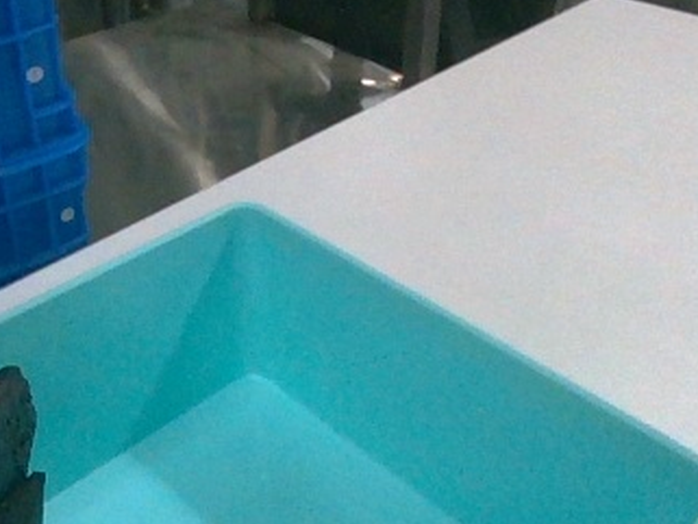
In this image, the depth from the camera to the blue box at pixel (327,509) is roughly 39 cm.
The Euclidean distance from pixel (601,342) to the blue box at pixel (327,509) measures 19 cm.
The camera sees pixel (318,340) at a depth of 41 cm.
